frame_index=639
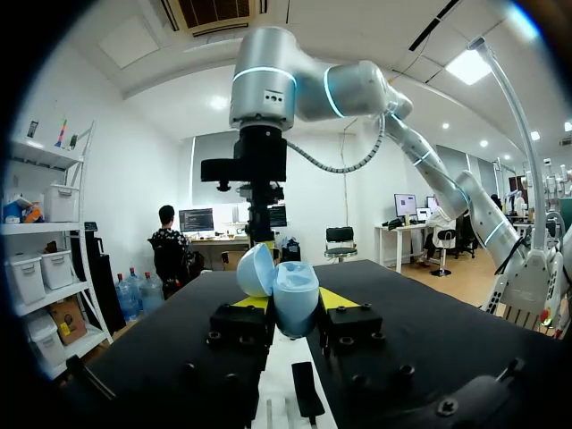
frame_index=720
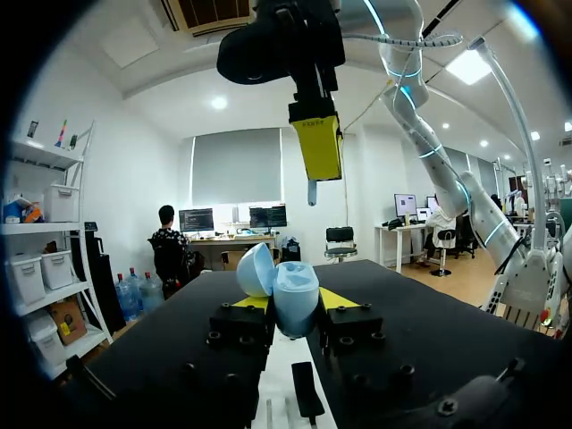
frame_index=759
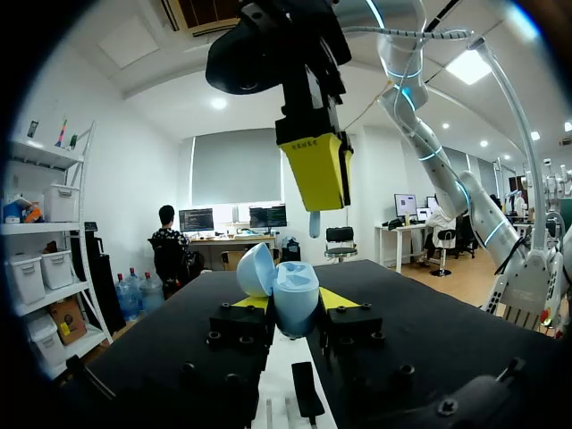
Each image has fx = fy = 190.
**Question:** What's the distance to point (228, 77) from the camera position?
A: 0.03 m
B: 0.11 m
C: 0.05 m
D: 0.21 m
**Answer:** B

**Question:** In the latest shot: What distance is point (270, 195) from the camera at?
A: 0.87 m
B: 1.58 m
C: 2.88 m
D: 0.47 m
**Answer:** C

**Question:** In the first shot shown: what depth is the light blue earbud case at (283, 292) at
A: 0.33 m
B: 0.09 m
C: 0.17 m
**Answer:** B

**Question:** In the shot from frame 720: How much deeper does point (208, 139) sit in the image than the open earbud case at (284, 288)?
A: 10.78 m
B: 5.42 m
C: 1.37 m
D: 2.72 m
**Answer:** D

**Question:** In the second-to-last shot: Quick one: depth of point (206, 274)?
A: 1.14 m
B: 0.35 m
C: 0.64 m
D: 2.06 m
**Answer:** C

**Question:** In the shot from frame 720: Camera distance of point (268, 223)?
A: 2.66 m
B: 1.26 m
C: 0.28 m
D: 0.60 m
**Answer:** A

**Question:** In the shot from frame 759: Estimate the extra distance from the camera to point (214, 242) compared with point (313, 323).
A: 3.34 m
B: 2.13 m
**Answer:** B

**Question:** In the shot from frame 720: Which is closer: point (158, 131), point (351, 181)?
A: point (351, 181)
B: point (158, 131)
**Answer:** B

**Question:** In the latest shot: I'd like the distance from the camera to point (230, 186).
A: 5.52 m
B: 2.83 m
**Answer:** B

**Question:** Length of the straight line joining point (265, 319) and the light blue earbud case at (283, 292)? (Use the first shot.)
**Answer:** 0.02 m

